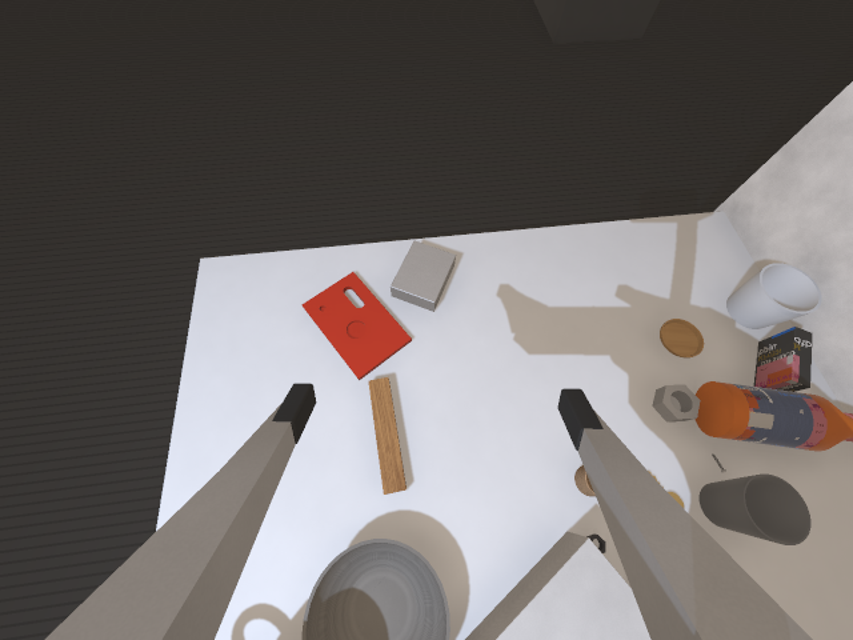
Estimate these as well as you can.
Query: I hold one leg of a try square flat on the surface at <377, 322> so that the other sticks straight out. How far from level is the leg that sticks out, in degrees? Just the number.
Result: 90
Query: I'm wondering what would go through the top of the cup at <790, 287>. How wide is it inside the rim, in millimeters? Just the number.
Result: 63
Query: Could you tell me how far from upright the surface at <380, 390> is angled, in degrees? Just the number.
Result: 90
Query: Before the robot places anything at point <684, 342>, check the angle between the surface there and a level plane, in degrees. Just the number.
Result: 0
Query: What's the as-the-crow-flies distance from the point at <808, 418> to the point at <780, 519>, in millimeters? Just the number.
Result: 106
